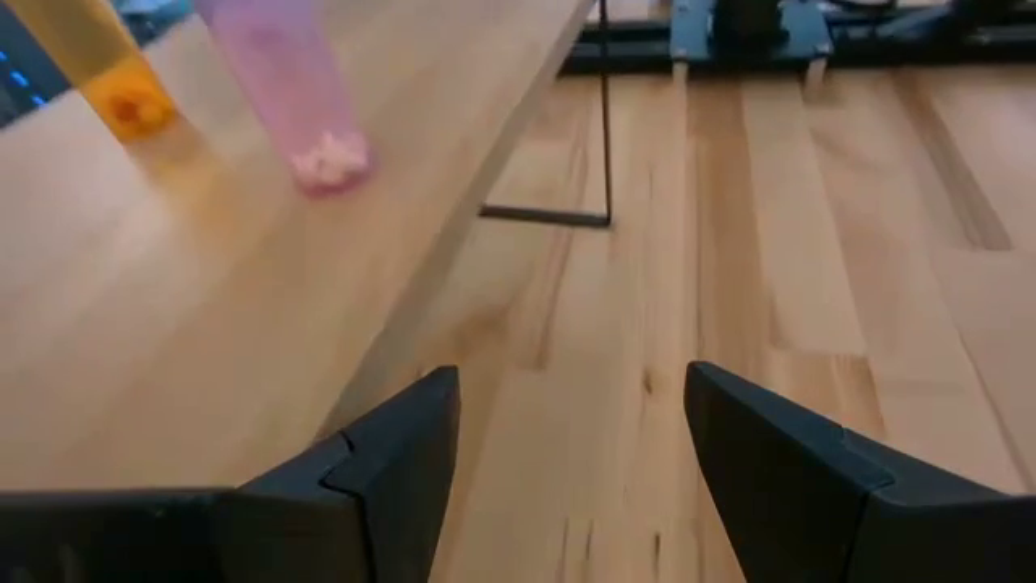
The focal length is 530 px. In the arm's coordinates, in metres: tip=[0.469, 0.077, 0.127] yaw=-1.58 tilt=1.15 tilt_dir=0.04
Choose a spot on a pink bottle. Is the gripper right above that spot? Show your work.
Pink bottle: pixel (288, 89)
Going straight down, the gripper lands: below the picture
Offset right in the picture ≈ -0.061 m
Offset up in the picture ≈ 0.058 m
Picture right, in the arm's axes = (cos(yaw), sin(yaw)) = (cos(-1.58), sin(-1.58)) = (-0.009, -1.000)
Picture up, in the arm's axes = (-sin(yaw), cos(yaw)) = (1.000, -0.009)
Move = offset right · picture right + offset up · picture up = -0.061 · (-0.009, -1.000) + 0.058 · (1.000, -0.009) = (0.059, 0.060) m
New position = tip + move = (0.469, 0.077) + (0.059, 0.060) = (0.528, 0.137) m
Distance to move = √(0.059² + 0.060²) = 0.084 m
Lined up (within 0.02 m)? 0.084 ≥ 0.02, so no
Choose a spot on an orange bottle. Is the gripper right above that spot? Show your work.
Orange bottle: pixel (97, 65)
Going straight down, the gripper lands: below the picture
Offset right in the picture ≈ -0.139 m
Offset up in the picture ≈ 0.103 m
Picture right, in the arm's axes = (cos(yaw), sin(yaw)) = (cos(-1.58), sin(-1.58)) = (-0.009, -1.000)
Picture up, in the arm's axes = (-sin(yaw), cos(yaw)) = (1.000, -0.009)
Move = offset right · picture right + offset up · picture up = -0.139 · (-0.009, -1.000) + 0.103 · (1.000, -0.009) = (0.104, 0.138) m
New position = tip + move = (0.469, 0.077) + (0.104, 0.138) = (0.573, 0.215) m
Distance to move = √(0.104² + 0.138²) = 0.173 m
Lined up (within 0.02 m)? 0.173 ≥ 0.02, so no
